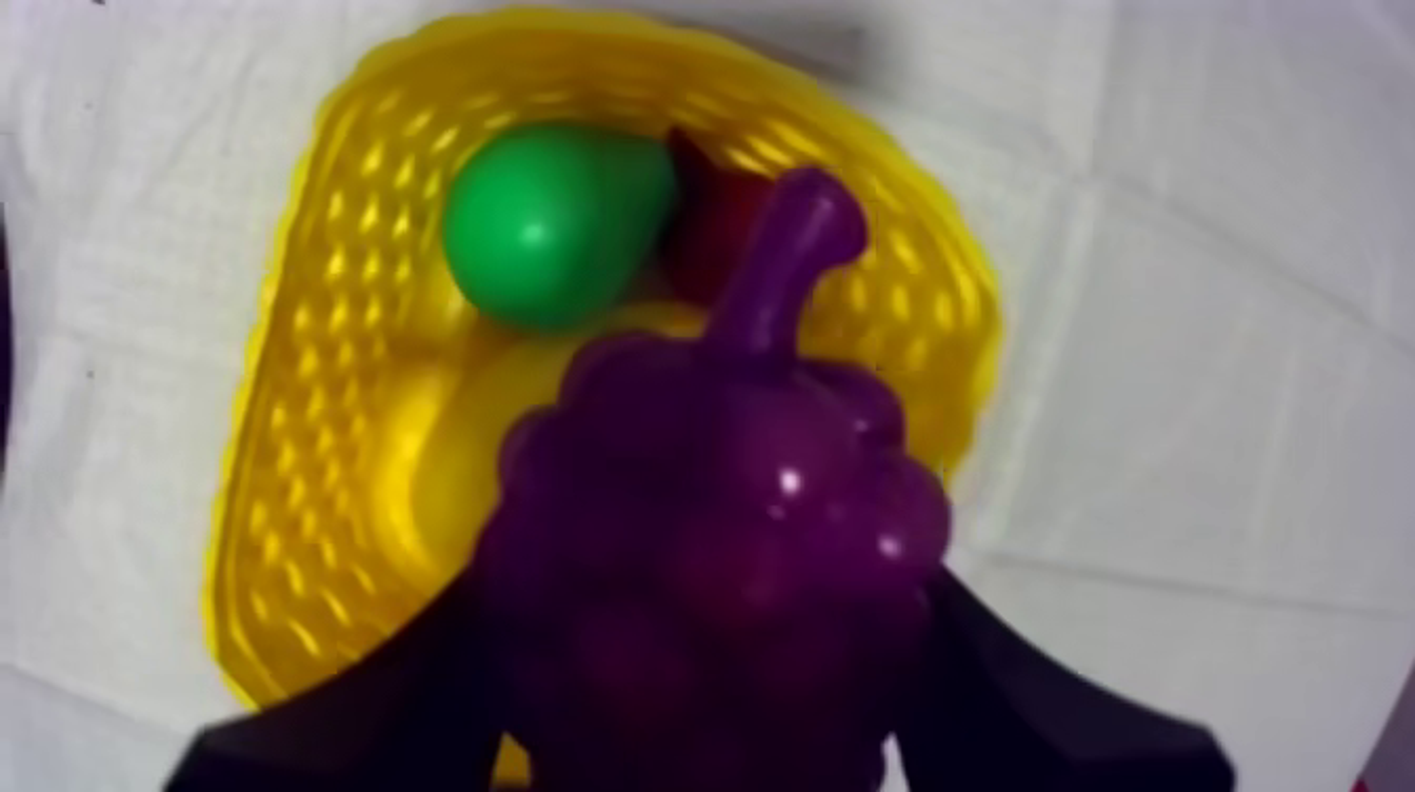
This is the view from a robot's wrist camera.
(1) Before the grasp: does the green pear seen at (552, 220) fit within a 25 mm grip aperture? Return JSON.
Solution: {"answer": false}
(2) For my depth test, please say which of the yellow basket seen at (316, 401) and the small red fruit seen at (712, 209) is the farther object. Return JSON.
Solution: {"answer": "small red fruit"}
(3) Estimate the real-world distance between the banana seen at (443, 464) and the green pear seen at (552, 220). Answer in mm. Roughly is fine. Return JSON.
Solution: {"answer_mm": 97}
